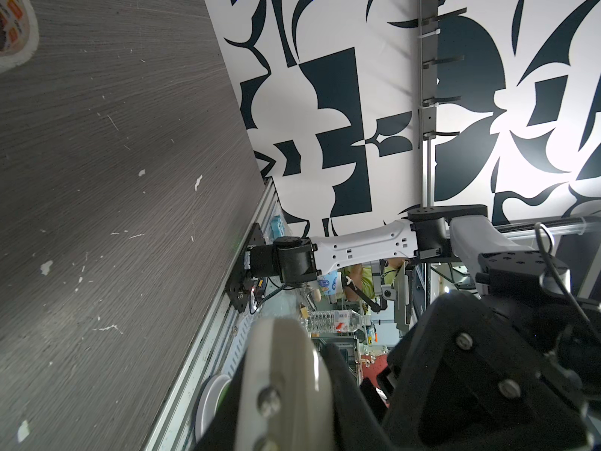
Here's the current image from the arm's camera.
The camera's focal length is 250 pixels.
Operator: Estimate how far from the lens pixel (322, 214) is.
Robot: Pixel (322, 214) sits 82.6 centimeters from the camera.
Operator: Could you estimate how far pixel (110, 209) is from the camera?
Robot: The camera's distance to pixel (110, 209) comes out to 25.2 centimeters.
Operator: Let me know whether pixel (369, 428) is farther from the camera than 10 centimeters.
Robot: no
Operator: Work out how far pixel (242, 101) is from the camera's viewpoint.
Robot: The range from the camera to pixel (242, 101) is 66.1 centimeters.
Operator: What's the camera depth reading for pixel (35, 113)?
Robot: The image puts pixel (35, 113) at a depth of 19.6 centimeters.
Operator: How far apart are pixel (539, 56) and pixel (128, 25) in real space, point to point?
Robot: Pixel (128, 25) lies at a distance from pixel (539, 56) of about 78.5 centimeters.
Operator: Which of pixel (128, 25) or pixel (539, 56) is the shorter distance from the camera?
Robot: Pixel (128, 25) and pixel (539, 56) differ in depth, and the closer of them is pixel (128, 25).
